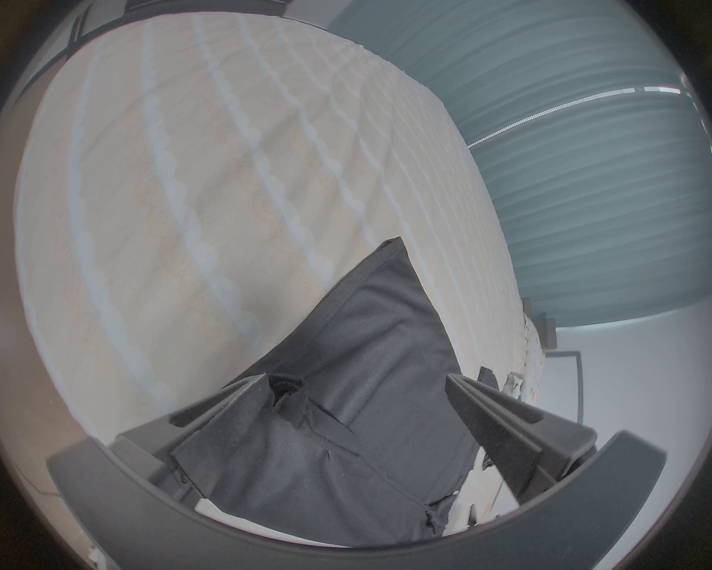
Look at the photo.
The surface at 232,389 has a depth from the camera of 71 mm.
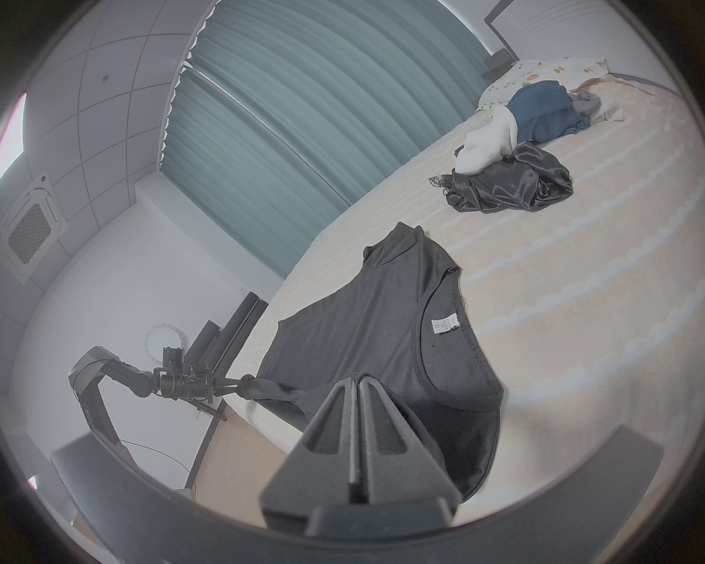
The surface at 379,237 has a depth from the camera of 550 mm.
